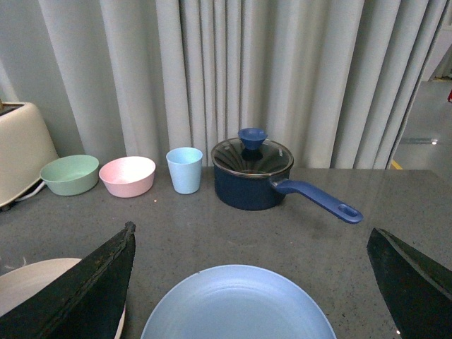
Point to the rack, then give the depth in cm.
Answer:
not in the image
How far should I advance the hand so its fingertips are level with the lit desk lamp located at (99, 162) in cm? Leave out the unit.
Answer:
can't see any lit desk lamp
